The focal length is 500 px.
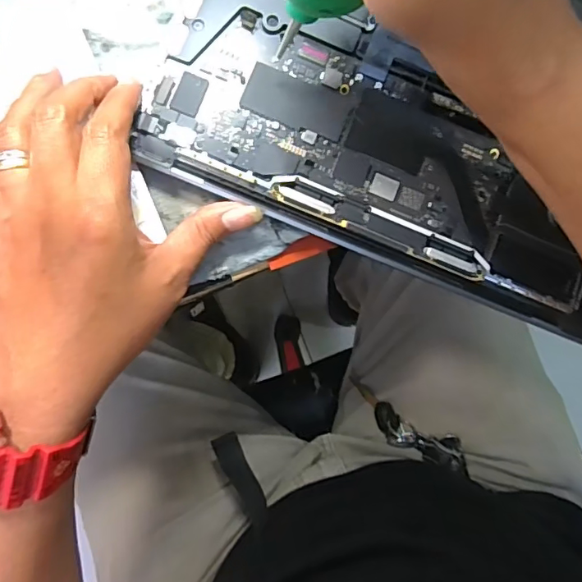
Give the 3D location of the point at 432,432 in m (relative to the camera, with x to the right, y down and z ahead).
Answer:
(0.137, 0.131, 0.521)

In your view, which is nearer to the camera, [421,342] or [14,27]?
[14,27]

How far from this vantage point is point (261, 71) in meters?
0.26

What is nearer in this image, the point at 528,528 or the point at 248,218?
the point at 248,218

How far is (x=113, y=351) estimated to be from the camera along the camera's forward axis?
249 millimetres

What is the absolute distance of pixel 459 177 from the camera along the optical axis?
0.28 m

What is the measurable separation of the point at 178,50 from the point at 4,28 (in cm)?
10.1

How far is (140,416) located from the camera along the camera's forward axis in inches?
20.60

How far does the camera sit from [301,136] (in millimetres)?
270

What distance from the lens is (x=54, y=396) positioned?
240 mm

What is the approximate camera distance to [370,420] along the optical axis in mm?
554

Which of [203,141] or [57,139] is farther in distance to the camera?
[203,141]

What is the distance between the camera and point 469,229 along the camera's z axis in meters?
0.28

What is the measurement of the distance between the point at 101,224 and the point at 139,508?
36.4cm

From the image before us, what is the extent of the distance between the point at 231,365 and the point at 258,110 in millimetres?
704

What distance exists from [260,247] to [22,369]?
0.13m

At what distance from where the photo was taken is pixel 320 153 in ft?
0.89

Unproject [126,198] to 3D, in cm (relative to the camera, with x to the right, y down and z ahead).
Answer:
(-7.8, -4.5, 23.4)

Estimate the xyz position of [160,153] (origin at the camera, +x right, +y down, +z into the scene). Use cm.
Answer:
(-7.0, -7.5, 26.2)

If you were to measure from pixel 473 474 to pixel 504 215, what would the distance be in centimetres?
30.4

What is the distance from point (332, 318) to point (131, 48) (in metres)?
0.83

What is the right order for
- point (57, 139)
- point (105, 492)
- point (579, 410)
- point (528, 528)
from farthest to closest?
point (579, 410), point (105, 492), point (528, 528), point (57, 139)

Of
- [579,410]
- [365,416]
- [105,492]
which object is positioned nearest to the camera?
[105,492]
